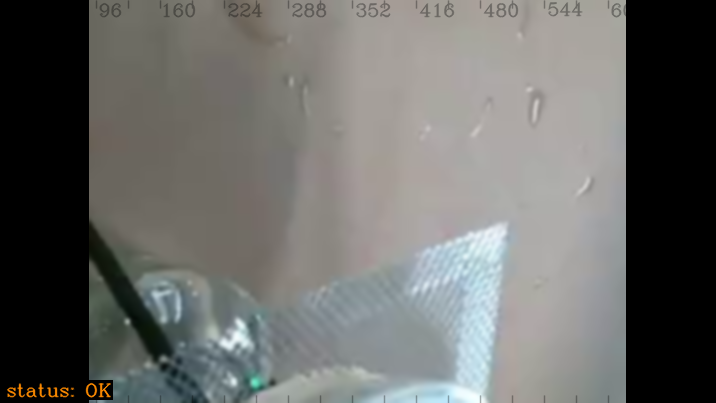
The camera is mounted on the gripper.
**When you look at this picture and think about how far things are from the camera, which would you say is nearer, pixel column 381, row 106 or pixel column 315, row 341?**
pixel column 315, row 341

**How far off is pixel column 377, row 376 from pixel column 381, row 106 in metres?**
0.170

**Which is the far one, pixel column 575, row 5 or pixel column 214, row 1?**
pixel column 575, row 5

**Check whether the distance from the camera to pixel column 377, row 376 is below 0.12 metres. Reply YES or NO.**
NO

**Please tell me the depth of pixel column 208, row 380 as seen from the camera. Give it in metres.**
0.141

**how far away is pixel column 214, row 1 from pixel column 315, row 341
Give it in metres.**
0.144

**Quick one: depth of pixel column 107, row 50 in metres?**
0.239

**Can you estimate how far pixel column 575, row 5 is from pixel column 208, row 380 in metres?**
0.282

